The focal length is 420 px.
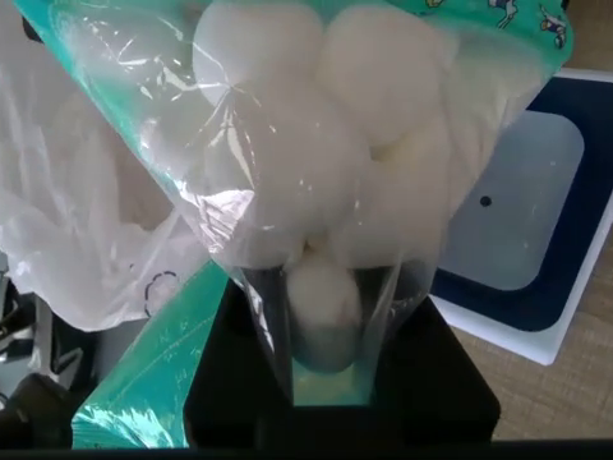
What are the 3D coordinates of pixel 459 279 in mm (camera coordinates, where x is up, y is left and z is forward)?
(-22, -69, 196)

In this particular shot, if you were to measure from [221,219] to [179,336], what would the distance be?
5.1 cm

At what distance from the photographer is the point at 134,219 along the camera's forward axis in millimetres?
334

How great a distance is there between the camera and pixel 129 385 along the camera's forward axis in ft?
0.359

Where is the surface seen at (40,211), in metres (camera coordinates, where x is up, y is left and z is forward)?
(0.014, 0.195, 0.287)

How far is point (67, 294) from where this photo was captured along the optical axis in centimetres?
26.2

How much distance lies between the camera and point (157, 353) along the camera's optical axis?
110mm

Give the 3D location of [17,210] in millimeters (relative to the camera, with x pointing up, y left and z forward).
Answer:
(14, 204, 275)

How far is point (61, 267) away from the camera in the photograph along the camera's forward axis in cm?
27.3

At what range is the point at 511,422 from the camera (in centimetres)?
20.2

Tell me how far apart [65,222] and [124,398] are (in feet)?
0.778

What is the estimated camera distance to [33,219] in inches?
11.04

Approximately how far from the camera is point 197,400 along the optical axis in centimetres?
6.9

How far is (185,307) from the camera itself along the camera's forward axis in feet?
0.371

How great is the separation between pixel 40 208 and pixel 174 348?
0.245 metres
